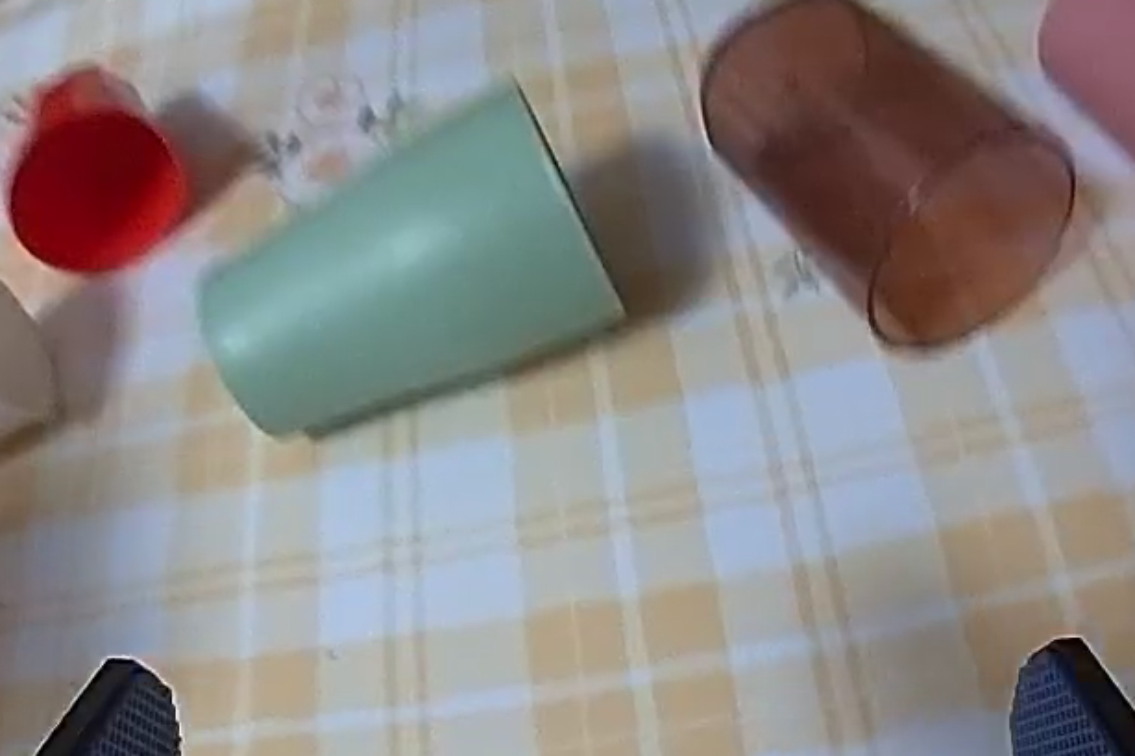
Q1. Relative to the mint green cup near (x=453, y=267), is the brown cup near (x=904, y=174) on the left or the right in the image?
A1. right

Q2. Does the mint green cup near (x=453, y=267) stay within the width that fits between gripper fingers opened to 11 centimetres?
A2. yes

